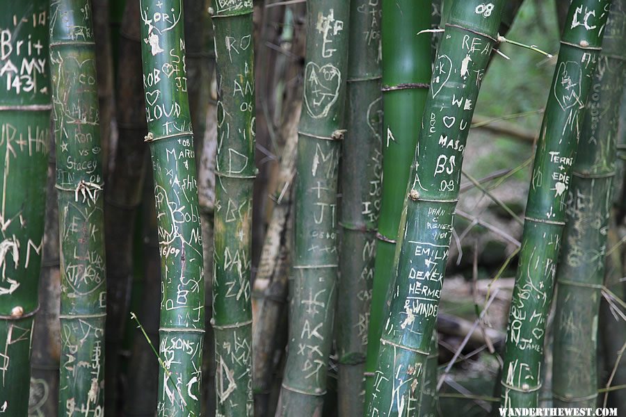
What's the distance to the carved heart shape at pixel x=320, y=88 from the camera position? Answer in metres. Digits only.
2.11
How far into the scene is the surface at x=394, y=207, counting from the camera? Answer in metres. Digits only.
2.11
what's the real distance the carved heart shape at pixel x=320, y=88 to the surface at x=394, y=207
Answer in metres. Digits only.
0.28
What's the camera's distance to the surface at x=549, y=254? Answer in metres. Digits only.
2.13
